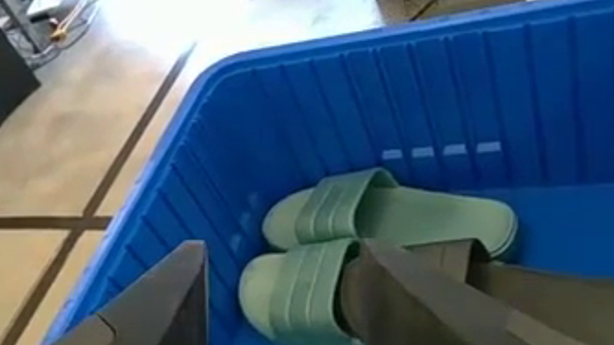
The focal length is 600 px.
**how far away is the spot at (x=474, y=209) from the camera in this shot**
approximately 59.9cm

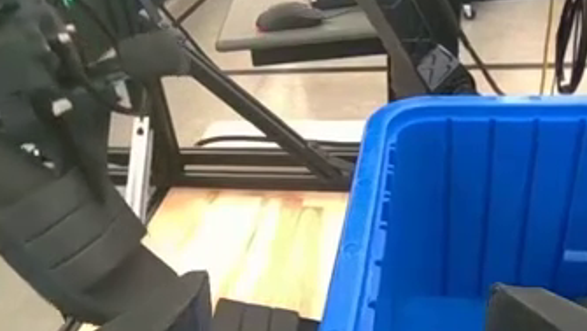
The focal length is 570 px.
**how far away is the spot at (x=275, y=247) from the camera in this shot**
approximately 63.5cm

